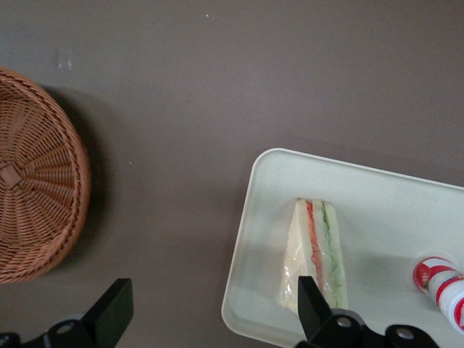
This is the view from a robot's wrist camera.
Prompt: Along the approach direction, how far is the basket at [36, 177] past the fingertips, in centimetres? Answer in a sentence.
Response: The basket at [36, 177] lies ahead of the gripper tips, along the gripper axis, by 25.5 centimetres.

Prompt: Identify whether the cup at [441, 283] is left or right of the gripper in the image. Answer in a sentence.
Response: Relative to the gripper, the cup at [441, 283] is on the right.

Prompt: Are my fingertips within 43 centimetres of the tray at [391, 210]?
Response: Yes

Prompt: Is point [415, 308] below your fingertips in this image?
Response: Yes.

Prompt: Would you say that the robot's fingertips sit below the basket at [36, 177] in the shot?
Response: Yes.

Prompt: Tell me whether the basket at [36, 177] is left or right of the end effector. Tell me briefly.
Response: The basket at [36, 177] is positioned to the gripper's left.

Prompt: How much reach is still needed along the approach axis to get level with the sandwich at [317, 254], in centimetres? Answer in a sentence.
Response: For the fingertips to be even with the sandwich at [317, 254], the arm must advance 13.0 centimetres.

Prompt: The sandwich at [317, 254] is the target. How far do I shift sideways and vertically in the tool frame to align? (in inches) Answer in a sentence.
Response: It's 4.0 inches to the right and 2.0 inches down in the gripper's frame.

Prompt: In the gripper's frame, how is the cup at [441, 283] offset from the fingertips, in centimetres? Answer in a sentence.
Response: Move 23.2 centimetres to the right, 8.0 centimetres down and 11.9 centimetres forward.

